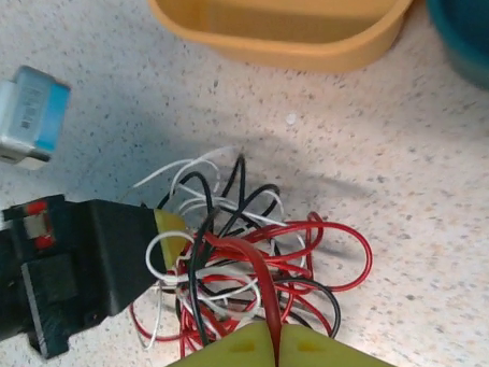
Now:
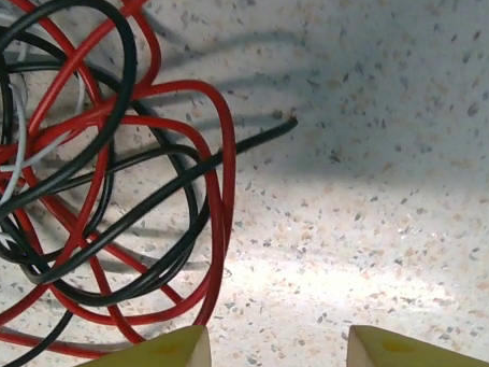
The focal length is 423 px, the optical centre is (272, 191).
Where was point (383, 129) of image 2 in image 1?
[470, 320]
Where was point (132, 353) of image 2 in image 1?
on the gripper
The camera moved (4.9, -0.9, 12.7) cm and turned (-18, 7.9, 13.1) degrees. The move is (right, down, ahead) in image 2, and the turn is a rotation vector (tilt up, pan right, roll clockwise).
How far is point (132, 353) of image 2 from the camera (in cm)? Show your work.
In image 1: it moves with the camera, so can't triangulate
Estimated depth ≈ 7.6 cm
